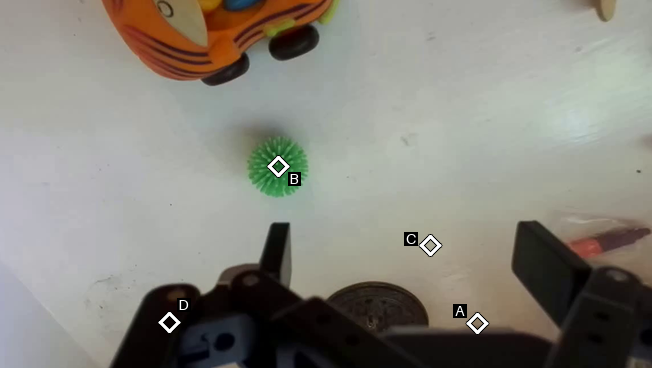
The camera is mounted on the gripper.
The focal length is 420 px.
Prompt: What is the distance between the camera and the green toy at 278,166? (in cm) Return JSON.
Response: {"value_cm": 26}

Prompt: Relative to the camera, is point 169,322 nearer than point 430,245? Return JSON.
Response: {"value": true}

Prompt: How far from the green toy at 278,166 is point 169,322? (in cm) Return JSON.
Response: {"value_cm": 17}

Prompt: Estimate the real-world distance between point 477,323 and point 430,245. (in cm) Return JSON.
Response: {"value_cm": 9}

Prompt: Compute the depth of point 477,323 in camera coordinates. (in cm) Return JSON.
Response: {"value_cm": 35}

